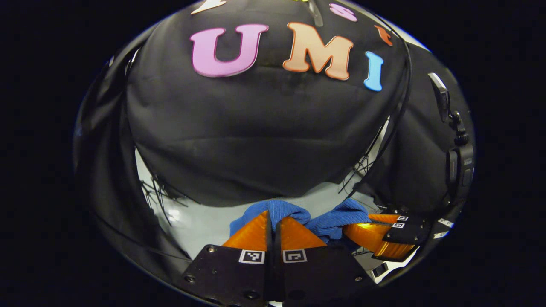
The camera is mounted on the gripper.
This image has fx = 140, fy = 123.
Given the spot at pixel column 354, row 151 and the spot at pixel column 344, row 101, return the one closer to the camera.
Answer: the spot at pixel column 344, row 101
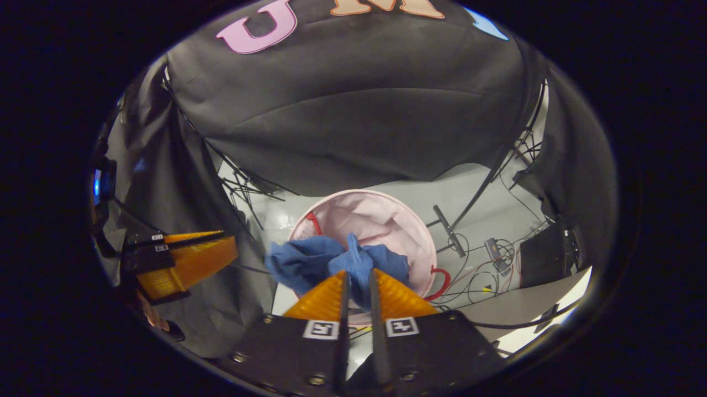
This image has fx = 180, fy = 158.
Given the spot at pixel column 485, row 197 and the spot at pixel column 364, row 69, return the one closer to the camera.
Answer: the spot at pixel column 364, row 69
